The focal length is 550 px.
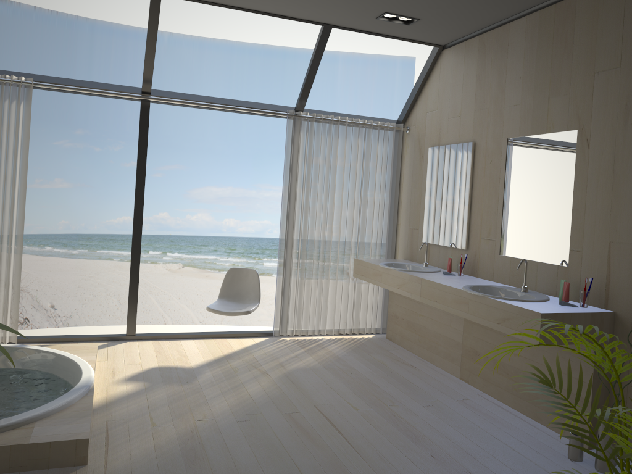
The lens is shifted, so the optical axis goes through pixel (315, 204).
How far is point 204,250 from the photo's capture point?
49.1ft

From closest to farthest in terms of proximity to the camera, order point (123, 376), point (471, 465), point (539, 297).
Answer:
point (471, 465) → point (539, 297) → point (123, 376)

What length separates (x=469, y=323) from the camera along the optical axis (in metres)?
4.12

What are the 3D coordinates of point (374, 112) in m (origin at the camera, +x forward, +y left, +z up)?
(15.45, -1.65, 2.59)

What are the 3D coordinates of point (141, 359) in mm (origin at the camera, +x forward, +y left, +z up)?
(4163, 1328, -1183)

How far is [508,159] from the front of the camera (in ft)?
13.2

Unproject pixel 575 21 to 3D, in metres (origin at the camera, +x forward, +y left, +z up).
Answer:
(3.50, -1.66, 1.17)

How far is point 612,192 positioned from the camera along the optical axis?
10.4ft

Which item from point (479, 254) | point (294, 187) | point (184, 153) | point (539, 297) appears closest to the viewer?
point (539, 297)

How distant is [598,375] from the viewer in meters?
3.07

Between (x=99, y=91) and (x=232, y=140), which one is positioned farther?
(x=232, y=140)

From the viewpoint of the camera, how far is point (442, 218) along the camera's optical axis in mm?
4725

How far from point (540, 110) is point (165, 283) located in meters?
12.6

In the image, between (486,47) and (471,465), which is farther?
(486,47)

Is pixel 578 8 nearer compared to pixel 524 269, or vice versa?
pixel 578 8

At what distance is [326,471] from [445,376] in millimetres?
1860

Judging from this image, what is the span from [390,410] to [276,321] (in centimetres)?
178

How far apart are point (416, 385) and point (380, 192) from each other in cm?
201

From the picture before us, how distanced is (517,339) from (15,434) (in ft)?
9.67

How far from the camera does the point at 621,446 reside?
1446 millimetres

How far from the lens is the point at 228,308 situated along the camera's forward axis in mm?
4424

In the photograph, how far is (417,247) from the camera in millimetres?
5127

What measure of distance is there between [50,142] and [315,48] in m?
11.0
